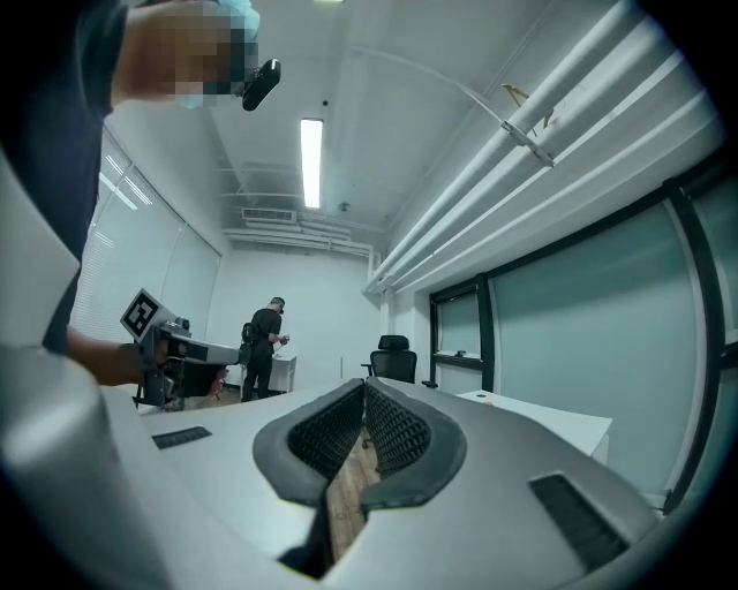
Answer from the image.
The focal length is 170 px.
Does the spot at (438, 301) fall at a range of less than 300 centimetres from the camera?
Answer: Yep
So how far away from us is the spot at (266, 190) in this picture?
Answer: 253 centimetres from the camera.
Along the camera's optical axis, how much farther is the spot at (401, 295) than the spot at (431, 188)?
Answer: Estimated 92 centimetres.
